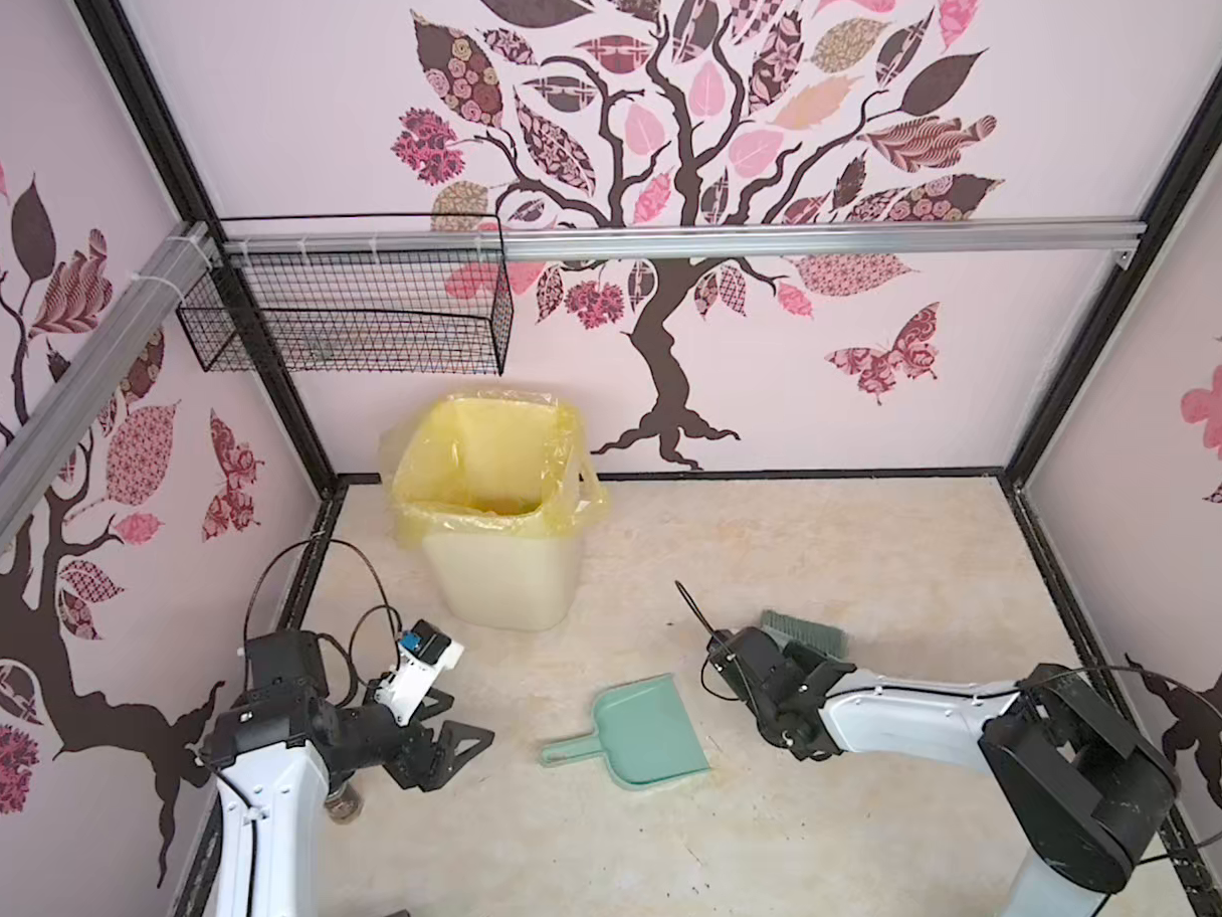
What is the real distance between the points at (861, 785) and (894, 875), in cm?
10.5
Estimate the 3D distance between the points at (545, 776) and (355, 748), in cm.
31.2
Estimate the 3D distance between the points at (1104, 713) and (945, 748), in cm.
11.2
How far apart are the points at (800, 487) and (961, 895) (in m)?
0.645
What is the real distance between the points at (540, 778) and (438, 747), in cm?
24.9
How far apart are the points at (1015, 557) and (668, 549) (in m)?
0.535
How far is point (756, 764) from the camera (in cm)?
91.9
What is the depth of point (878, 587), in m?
1.090
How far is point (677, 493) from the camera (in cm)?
121.9
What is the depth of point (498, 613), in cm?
103.4
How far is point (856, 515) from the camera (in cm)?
119.0
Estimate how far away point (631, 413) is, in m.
1.193
